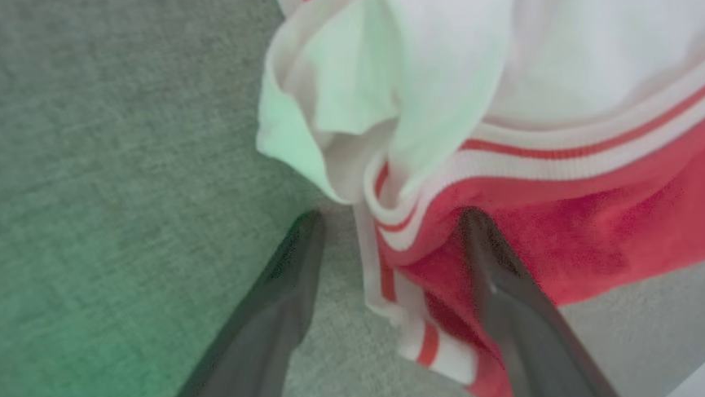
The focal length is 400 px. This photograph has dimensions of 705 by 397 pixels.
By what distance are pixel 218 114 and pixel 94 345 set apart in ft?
0.174

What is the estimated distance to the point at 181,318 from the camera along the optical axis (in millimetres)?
91

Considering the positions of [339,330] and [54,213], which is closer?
[54,213]

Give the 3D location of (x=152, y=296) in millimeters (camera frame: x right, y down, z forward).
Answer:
(-40, 20, 88)

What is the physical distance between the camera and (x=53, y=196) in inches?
3.08

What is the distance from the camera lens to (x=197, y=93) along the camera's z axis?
7.9 cm

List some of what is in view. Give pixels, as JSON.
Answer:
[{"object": "garment", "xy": [530, 37]}]

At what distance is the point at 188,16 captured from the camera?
0.075 metres

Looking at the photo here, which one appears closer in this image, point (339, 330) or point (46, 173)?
point (46, 173)

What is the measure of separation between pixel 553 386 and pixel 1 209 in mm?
100

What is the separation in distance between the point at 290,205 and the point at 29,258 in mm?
48

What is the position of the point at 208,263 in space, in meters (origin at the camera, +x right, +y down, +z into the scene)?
(-0.030, 0.013, 0.088)

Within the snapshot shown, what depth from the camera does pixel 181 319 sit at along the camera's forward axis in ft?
0.297

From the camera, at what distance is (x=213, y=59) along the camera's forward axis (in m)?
0.078

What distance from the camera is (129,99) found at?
7.6 cm

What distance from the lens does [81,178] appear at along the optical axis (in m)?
0.078

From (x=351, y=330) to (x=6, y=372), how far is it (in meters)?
0.071
